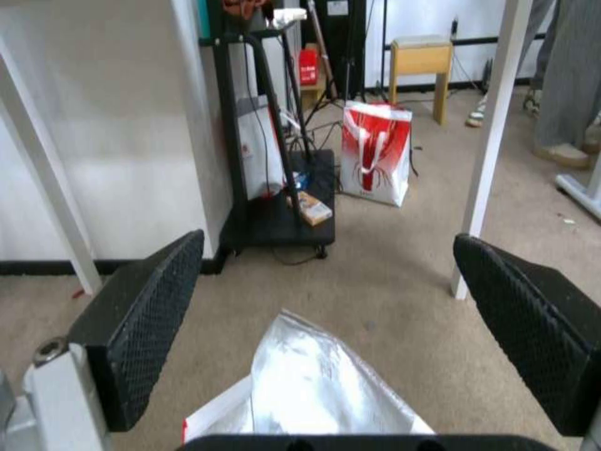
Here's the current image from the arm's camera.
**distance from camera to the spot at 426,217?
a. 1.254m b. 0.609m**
a. 1.254m

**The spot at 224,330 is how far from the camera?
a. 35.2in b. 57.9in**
a. 35.2in

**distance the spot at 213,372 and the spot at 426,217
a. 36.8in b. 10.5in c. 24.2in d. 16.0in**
a. 36.8in

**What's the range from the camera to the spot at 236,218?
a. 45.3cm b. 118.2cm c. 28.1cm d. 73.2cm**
b. 118.2cm

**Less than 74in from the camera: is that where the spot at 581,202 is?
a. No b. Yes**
b. Yes

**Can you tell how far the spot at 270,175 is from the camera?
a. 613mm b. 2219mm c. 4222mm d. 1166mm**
d. 1166mm

